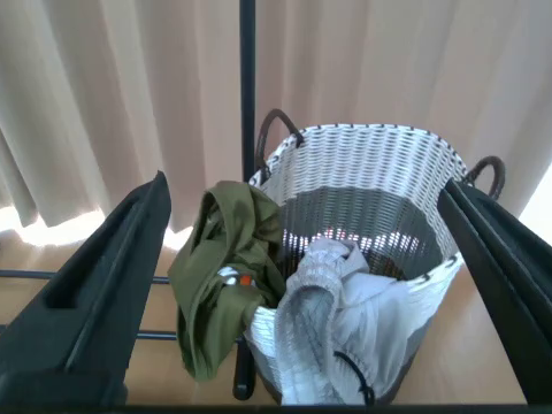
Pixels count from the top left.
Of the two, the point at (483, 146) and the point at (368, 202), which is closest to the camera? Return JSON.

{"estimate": "point at (368, 202)"}

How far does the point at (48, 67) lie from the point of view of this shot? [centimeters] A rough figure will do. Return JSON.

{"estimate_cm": 84}

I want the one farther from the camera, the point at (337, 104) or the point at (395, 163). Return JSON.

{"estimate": "point at (337, 104)"}

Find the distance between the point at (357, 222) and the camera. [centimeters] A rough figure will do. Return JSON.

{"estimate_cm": 84}

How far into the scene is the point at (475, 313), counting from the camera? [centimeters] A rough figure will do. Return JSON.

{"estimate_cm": 92}

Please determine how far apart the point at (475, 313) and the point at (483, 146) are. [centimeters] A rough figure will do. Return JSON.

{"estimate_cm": 44}

